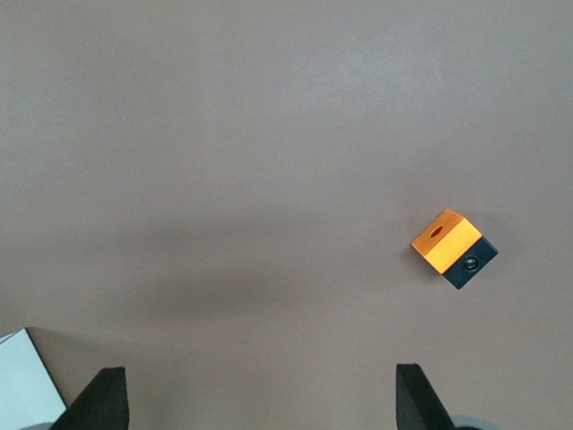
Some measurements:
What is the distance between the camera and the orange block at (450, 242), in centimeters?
About 57.5 cm from the camera.
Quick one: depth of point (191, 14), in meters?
The camera is 0.608 m from point (191, 14).
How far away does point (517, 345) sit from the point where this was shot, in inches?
I'd say 26.6 in.
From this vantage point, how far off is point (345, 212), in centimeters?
Its depth is about 64.8 cm.
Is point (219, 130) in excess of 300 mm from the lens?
yes
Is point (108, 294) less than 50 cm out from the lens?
no
